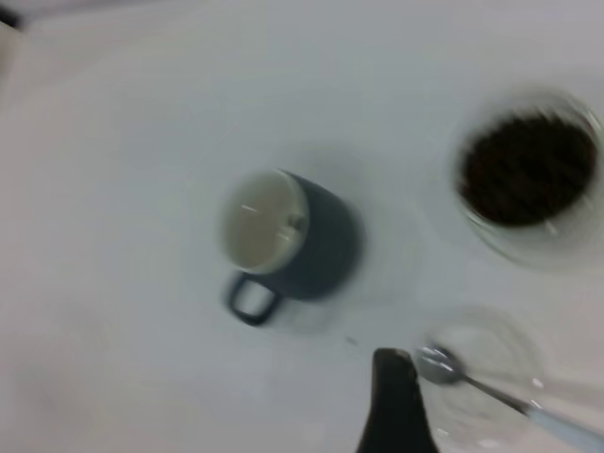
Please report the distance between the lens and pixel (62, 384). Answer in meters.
0.62

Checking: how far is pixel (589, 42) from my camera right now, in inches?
16

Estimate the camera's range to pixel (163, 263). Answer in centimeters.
58

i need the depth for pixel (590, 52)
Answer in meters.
0.40

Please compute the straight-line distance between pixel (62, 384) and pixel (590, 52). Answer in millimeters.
577

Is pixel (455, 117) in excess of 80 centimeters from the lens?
no

